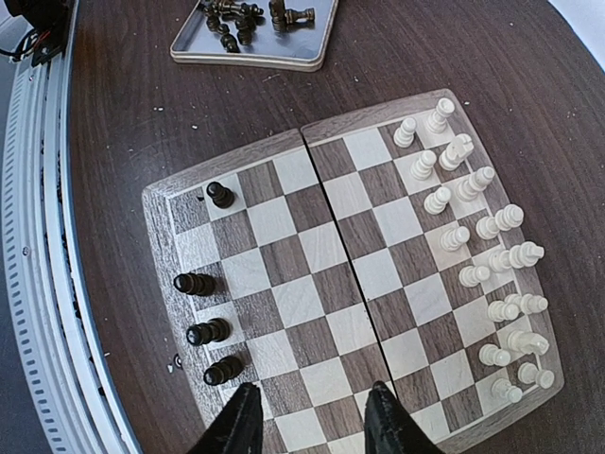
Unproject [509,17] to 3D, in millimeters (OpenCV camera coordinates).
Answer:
(268, -275, 306)

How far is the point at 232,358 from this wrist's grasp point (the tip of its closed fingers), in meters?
0.134

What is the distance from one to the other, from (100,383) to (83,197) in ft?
0.614

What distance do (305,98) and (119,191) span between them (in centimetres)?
19.9

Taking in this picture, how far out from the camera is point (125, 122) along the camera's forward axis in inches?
11.48

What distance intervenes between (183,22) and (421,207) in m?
0.348

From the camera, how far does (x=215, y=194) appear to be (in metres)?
0.213

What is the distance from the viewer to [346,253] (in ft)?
0.742

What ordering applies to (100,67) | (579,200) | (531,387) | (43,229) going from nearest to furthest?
(531,387) → (579,200) → (43,229) → (100,67)

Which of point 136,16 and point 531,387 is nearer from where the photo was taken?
point 531,387

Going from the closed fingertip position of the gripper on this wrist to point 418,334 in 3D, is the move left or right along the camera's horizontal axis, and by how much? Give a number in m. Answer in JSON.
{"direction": "right", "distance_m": 0.077}

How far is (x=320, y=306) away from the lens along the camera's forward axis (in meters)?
0.217

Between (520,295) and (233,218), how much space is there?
23.2 cm

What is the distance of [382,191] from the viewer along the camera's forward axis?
233 mm

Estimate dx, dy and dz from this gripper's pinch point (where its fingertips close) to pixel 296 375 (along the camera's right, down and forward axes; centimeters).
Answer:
(-0.9, 5.0, 11.5)

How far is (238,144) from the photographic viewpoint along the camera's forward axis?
0.907ft

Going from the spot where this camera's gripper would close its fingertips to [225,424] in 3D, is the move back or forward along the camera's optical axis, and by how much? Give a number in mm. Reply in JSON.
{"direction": "back", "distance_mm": 25}

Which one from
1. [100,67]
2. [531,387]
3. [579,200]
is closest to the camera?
[531,387]

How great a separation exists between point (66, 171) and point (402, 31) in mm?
403

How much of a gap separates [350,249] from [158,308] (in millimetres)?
167

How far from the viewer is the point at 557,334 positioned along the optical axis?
0.728ft

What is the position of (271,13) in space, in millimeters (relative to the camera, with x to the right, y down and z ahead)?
(-38, -225, 291)

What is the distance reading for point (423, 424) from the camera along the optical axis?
193mm

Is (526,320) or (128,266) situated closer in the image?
(526,320)

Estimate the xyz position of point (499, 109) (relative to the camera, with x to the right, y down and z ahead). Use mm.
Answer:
(197, -118, 274)

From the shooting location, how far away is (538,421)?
0.204 meters

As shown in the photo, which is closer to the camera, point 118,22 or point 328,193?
point 328,193
